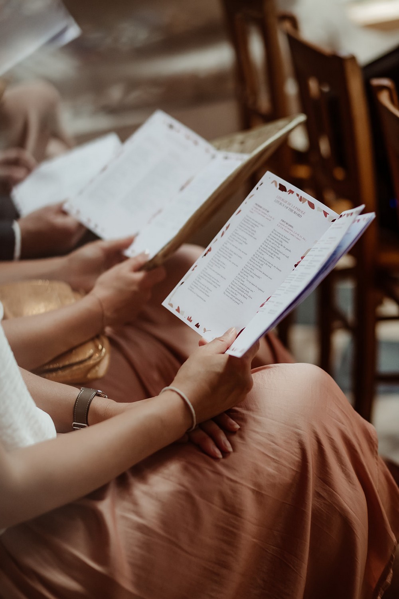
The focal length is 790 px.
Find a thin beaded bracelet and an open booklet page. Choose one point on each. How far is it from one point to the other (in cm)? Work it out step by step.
Thin beaded bracelet: pixel (186, 402), depth: about 83.6 cm
Open booklet page: pixel (256, 260), depth: about 85.9 cm
Difference across the image: about 16.9 cm
Depth difference = 85.9 - 83.6 = 2.3 cm
Total distance = sqrt(difference across the image^2 + depth difference^2) = sqrt(16.9^2 + 2.3^2) = 17.1 cm
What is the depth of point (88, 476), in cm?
78.4
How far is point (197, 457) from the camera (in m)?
0.846
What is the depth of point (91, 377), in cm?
99.8
